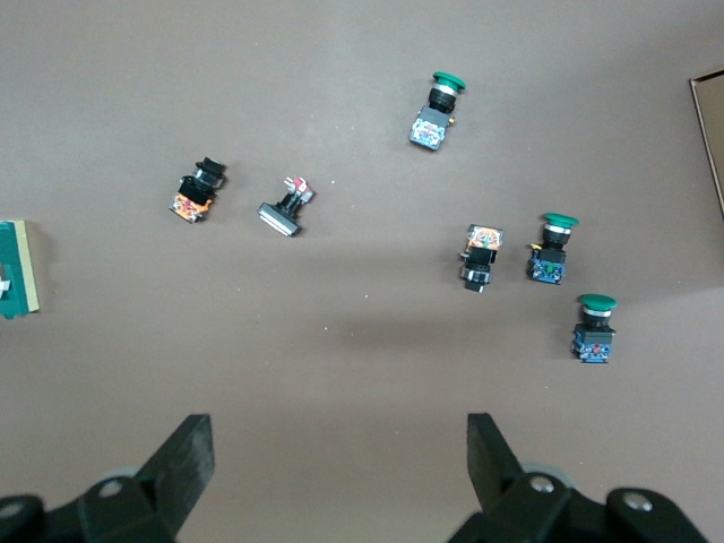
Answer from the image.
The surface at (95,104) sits 0.527 m from the camera.
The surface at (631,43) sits 0.471 m from the camera.
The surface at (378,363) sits 0.564 m from the camera.
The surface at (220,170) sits 0.516 m from the camera.
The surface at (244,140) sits 0.523 m from the camera.
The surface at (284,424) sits 0.592 m from the camera.
